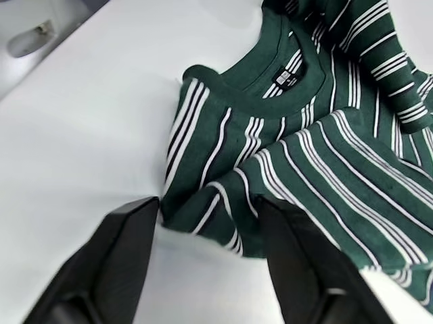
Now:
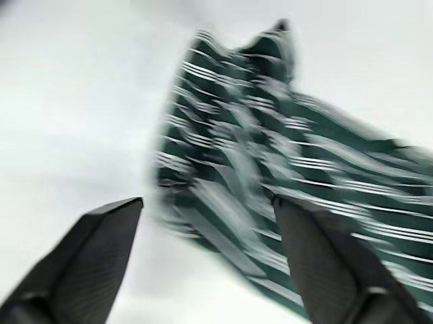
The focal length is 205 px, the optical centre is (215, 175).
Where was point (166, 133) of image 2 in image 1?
moved
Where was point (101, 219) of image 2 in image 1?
on the gripper
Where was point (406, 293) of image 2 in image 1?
on the gripper
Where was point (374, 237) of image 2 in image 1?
out of view
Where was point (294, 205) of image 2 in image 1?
on the gripper
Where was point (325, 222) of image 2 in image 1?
on the gripper
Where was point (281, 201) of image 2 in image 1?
on the gripper
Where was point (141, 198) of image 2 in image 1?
on the gripper
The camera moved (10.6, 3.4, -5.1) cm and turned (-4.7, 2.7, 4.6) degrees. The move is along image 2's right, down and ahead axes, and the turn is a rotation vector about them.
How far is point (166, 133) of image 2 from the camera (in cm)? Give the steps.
Same point in image 1: it moved, so can't triangulate
Depth ≈ 17.1 cm
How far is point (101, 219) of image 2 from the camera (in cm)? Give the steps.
Same point in image 1: it moves with the camera, so can't triangulate
Depth ≈ 6.8 cm
